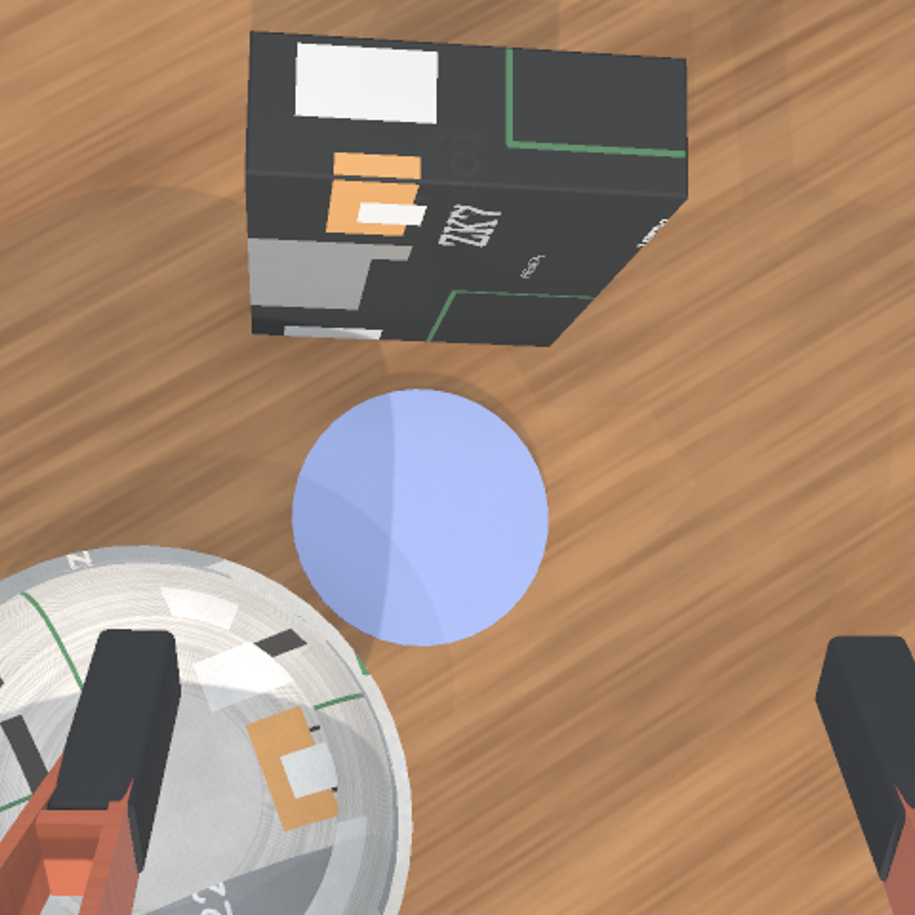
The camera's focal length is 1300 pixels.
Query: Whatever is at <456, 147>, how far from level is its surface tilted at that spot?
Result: 0°
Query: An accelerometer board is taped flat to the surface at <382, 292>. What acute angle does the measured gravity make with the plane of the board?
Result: 0°
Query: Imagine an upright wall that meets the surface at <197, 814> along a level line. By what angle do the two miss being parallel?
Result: 90°
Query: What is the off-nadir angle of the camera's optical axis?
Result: 12°
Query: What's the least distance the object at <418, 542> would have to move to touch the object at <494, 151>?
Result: 0.7 in
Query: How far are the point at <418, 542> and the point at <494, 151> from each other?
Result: 6.7 in
